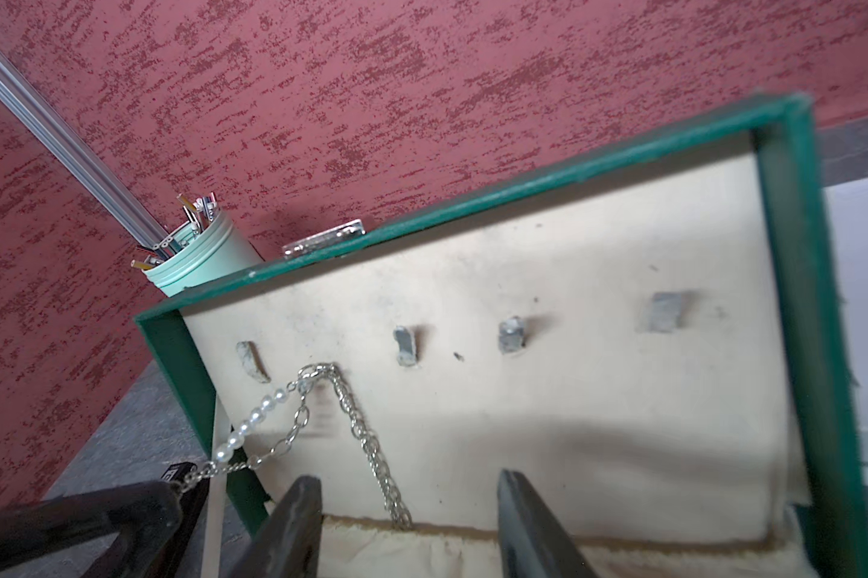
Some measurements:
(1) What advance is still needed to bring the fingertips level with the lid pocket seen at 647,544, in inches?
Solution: Around 0.8 in to go.
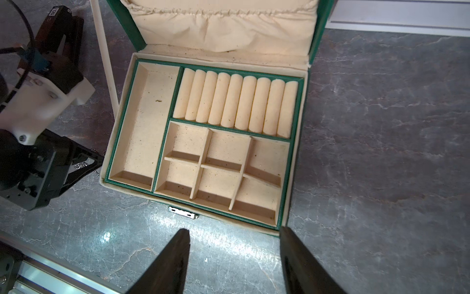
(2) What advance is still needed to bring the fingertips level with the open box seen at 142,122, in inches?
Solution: Around 6.0 in to go.
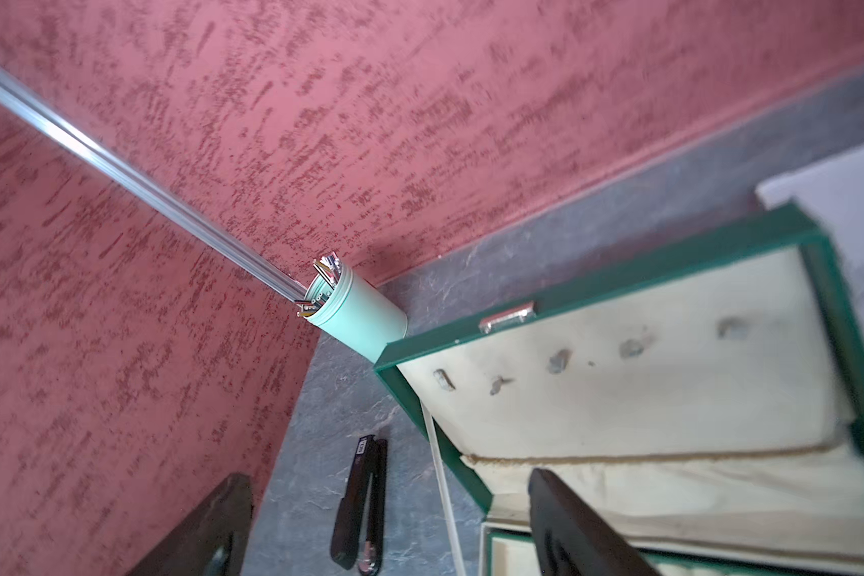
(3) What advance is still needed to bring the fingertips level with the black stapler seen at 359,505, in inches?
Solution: Around 8.2 in to go.
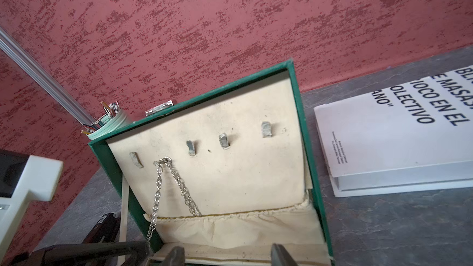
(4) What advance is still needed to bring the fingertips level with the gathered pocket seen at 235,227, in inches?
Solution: Around 3.3 in to go.
